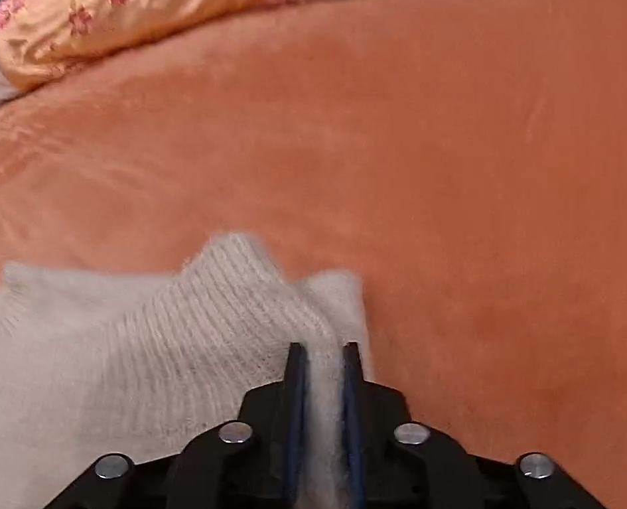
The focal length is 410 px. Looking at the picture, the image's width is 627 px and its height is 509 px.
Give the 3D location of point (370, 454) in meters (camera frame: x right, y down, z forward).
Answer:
(0.011, 0.041, 0.076)

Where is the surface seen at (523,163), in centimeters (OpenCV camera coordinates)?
(12.3, -5.3, 21.3)

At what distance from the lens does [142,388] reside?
13.4 centimetres

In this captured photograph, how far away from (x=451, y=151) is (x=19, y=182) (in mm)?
414

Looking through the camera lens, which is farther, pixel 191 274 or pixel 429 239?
pixel 429 239

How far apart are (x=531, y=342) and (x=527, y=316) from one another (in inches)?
0.50

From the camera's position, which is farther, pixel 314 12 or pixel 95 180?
pixel 314 12

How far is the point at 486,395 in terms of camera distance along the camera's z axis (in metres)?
0.132

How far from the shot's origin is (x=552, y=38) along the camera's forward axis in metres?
0.349

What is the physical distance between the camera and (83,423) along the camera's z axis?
131 mm

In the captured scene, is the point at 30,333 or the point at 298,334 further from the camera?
the point at 30,333

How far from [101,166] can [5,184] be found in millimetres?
168

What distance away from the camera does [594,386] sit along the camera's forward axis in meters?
0.121

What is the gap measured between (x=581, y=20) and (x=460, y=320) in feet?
1.652

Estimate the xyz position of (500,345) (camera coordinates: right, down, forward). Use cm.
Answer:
(7.2, 3.5, 14.4)

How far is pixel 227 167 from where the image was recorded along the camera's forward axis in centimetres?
26.5

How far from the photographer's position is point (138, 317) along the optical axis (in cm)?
15.8

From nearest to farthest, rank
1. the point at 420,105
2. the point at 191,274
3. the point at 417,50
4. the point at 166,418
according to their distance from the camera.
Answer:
the point at 166,418, the point at 191,274, the point at 420,105, the point at 417,50

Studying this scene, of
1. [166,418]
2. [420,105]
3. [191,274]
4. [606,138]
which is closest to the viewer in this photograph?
[166,418]

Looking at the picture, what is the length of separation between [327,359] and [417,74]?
11.04 inches

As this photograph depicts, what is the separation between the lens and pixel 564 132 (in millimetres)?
228

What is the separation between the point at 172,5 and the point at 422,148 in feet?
1.850

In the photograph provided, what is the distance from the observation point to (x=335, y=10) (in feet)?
1.643
